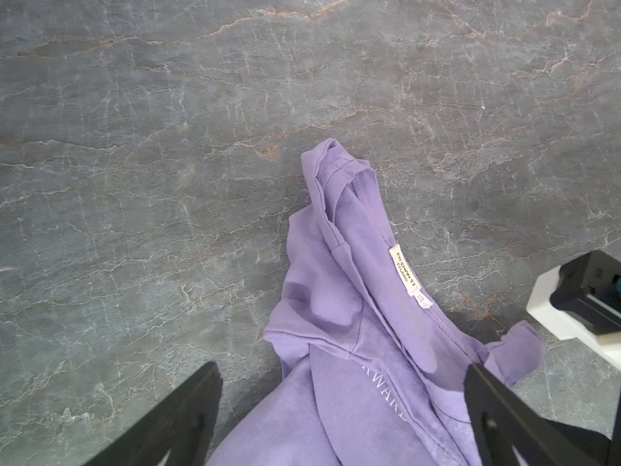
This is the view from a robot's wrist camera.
* **depth of point 379,330 (cm):** 18.4
* **estimated 3D distance, point 321,192 to point 408,403 (cm):** 15.1
* **point 300,133 to point 277,367 depth separation (cm):** 3.6
* **point 612,37 vs point 59,201 farther:** point 612,37
* **distance from camera to point 408,403 (cm):** 16.6
* **range point 300,133 to point 59,201 (cm):** 21.0
